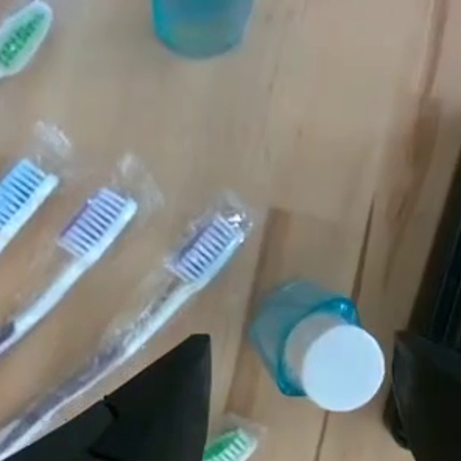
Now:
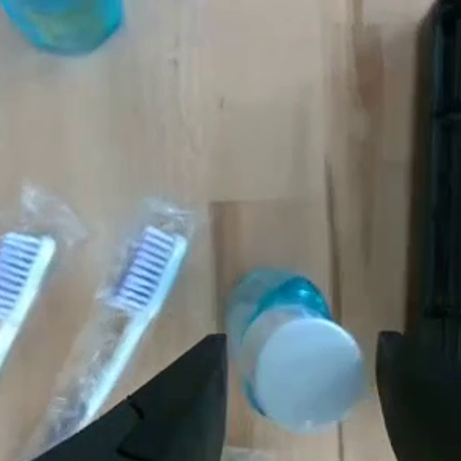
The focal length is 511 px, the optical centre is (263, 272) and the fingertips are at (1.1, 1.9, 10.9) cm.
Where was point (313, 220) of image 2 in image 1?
[349, 245]
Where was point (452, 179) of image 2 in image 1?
out of view
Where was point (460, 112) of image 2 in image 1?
out of view
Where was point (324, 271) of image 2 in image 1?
[346, 290]
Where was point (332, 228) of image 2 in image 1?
[362, 256]
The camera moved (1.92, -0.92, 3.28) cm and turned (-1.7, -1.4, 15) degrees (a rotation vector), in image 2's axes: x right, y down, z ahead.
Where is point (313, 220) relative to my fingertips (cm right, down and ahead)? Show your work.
In image 1: (349, 245)
Lens distortion: small
Corrected for the turn = (349, 245) rotated by (1.7, 1.4, -15) degrees = (350, 207)
Shift in x = 350 − 313 = 37 px
Pixels from centre = 350 − 263 = 87 px
Depth = (focal length × move right − pixels from centre × move ahead) ÷ shift = (511 × 1.92 − 87 × 3.28) ÷ 37 = (981.12 − 285.36) ÷ 37 = 695.76 ÷ 37 = 18.8 cm
Right of the camera = (x − centre x) × depth ÷ focal length = (313 − 263) × 18.8 ÷ 511 = 1.8 cm
Down from the camera = (y − centre y) × depth ÷ focal length = (220 − 272) × 18.8 ÷ 511 = -1.9 cm
Offset = (right, down, depth) − fingertips = (1.8, -1.9, 18.8) − (1.1, 1.9, 10.9) = (0.7, -3.8, 7.9) cm
Is that point where the fingertips would close? no
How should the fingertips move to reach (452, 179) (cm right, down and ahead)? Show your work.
In image 1: out of view, so can't triangulate
Estimated depth ≈ 18.8 cm
Right of the camera = (x − centre x) × depth ÷ focal length = (452 − 263) × 18.8 ÷ 511 = 7.0 cm
Down from the camera = (y − centre y) × depth ÷ focal length = (179 − 272) × 18.8 ÷ 511 = -3.4 cm
Offset = (right, down, depth) − fingertips = (7.0, -3.4, 18.8) − (1.1, 1.9, 10.9) = (5.9, -5.3, 7.9) cm
Is that point where the fingertips would close? no
